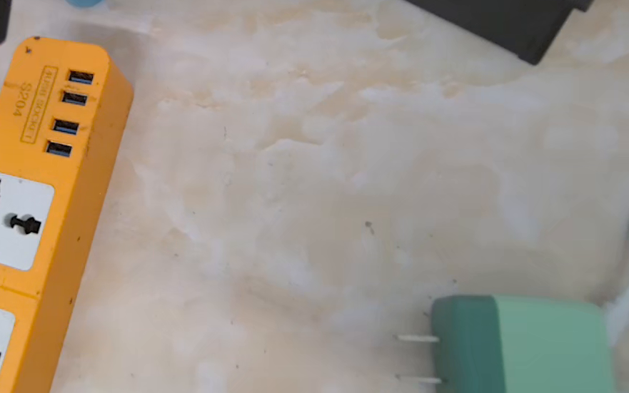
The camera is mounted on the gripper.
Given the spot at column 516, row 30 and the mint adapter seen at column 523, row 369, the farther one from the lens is the spot at column 516, row 30.
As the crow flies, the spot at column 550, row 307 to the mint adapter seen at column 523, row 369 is 0.021 metres.
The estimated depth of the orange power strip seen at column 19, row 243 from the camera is 0.169 metres.
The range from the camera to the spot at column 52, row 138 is 0.180 metres.
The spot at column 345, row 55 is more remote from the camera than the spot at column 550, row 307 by 0.048 metres.
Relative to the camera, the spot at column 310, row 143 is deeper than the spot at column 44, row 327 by 0.047 metres.
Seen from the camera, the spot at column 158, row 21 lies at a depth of 0.231 metres.
